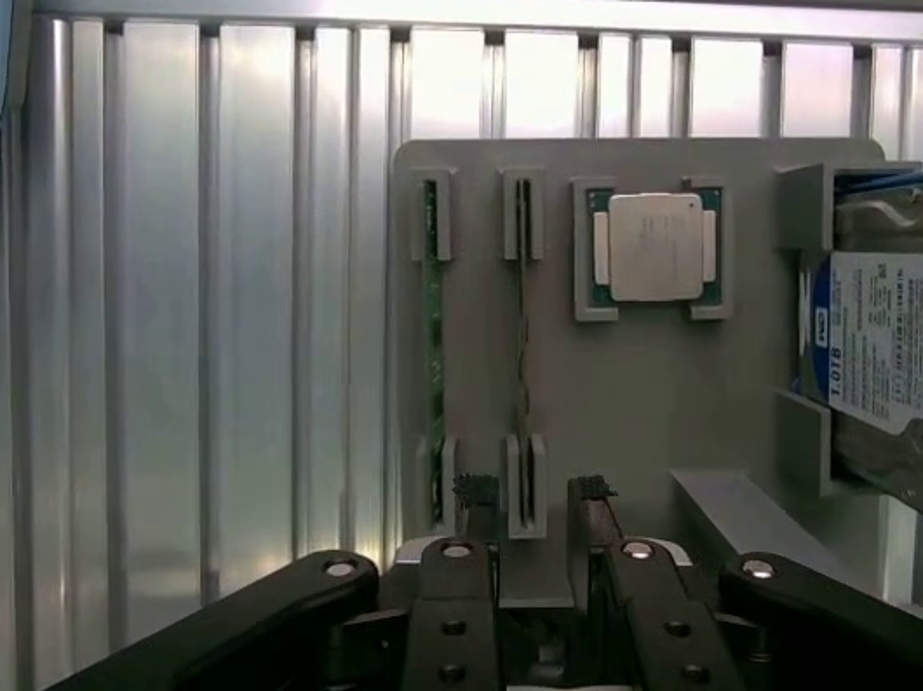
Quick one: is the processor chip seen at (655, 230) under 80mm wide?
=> yes
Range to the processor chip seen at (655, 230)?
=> 274mm
